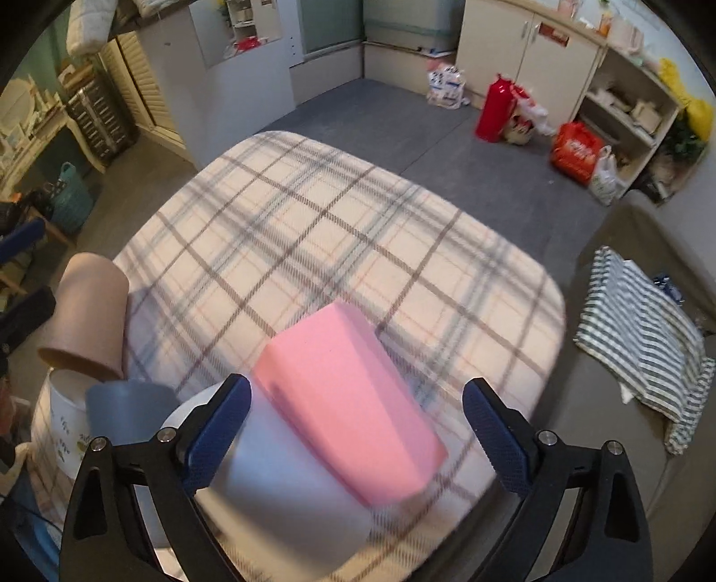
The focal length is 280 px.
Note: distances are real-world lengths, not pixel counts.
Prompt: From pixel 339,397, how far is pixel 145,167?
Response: Roughly 69.2 inches

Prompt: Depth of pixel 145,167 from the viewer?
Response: Roughly 42.9 inches

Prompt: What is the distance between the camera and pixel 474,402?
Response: Roughly 3.8 inches

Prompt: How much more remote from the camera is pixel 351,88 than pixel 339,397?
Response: Roughly 46.2 inches

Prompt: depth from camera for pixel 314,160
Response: Roughly 10.0 inches

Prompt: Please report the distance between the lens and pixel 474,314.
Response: Roughly 7.3 inches

